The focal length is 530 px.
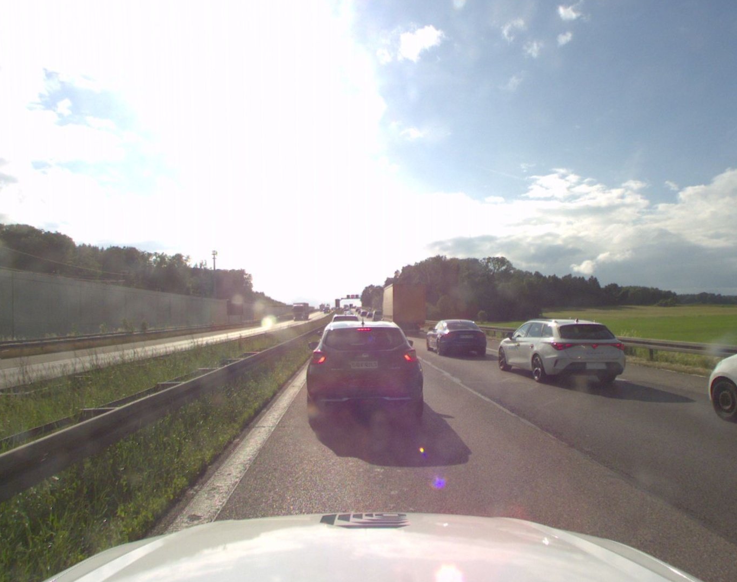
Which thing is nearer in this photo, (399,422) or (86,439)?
(86,439)

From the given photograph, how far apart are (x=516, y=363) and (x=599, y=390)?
3218mm

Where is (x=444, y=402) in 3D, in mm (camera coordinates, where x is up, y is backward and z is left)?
(-1937, -9213, -1318)

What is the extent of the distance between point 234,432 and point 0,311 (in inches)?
1531

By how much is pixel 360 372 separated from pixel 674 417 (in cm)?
459

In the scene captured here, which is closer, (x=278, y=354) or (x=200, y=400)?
(x=200, y=400)

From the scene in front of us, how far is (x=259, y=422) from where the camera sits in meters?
7.59

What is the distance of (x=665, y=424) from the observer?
717cm

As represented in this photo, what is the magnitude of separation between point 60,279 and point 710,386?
4909 centimetres

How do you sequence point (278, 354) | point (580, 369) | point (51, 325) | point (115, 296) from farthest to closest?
1. point (115, 296)
2. point (51, 325)
3. point (278, 354)
4. point (580, 369)

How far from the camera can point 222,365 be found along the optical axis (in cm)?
930

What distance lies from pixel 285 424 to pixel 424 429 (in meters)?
2.04

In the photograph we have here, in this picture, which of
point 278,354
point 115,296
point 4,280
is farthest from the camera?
point 115,296

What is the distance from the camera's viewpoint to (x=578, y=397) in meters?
9.79

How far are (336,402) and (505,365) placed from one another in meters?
8.12

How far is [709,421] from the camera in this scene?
739 centimetres

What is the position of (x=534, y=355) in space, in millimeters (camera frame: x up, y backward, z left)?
(-1497, -12259, -3828)

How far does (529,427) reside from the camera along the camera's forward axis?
23.1 feet

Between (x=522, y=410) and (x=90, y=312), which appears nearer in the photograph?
(x=522, y=410)

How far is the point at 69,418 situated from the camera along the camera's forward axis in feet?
15.5

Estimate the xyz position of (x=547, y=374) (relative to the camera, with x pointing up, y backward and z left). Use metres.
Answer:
(-1.86, -11.79, -3.98)

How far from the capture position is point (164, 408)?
5.86 metres

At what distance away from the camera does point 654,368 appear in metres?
14.7
